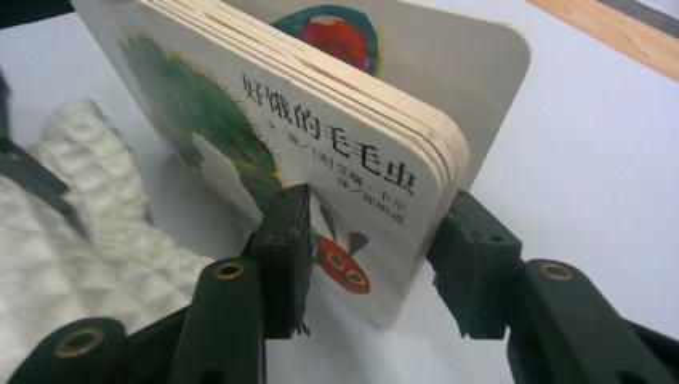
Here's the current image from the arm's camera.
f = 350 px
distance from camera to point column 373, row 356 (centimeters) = 15.9
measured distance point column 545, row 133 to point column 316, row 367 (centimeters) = 20.5
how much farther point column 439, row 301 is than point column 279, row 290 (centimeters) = 9.8
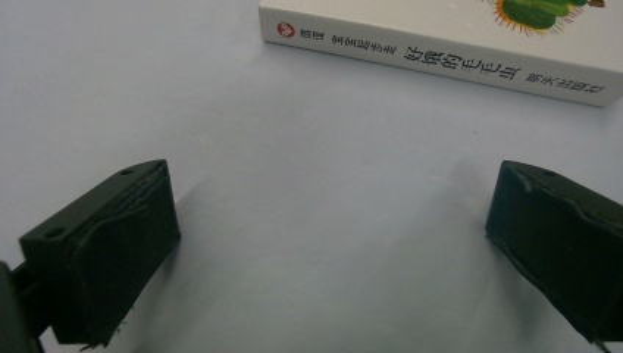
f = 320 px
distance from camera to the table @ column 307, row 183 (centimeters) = 10.3
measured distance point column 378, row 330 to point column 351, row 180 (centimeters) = 4.4
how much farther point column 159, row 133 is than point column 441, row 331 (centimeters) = 2.2
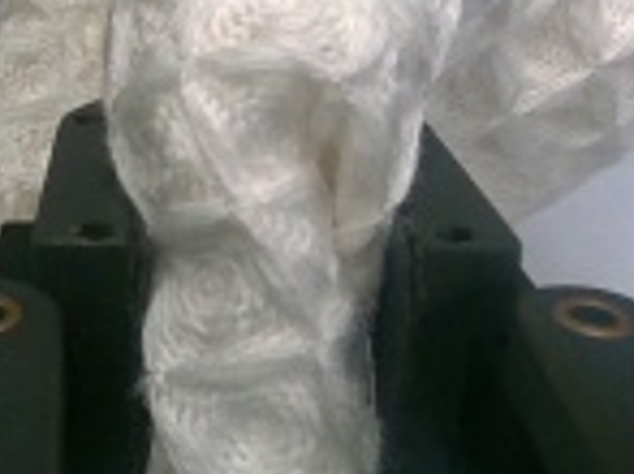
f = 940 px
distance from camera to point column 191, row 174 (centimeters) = 8.1
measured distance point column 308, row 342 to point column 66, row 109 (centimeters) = 5.4
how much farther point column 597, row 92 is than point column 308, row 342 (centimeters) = 4.2
